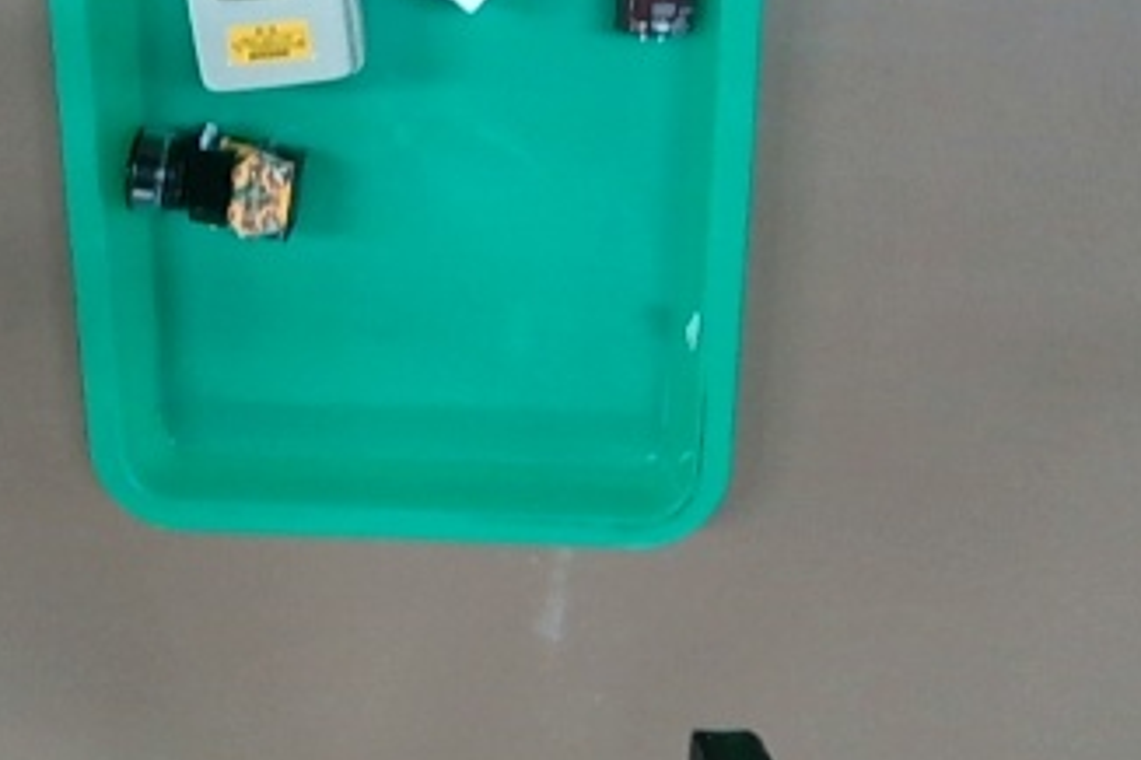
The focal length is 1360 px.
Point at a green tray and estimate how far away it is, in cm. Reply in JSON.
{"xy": [491, 337], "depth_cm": 56.3}
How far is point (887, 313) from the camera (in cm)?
54.4
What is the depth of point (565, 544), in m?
0.563
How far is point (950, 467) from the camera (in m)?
0.562
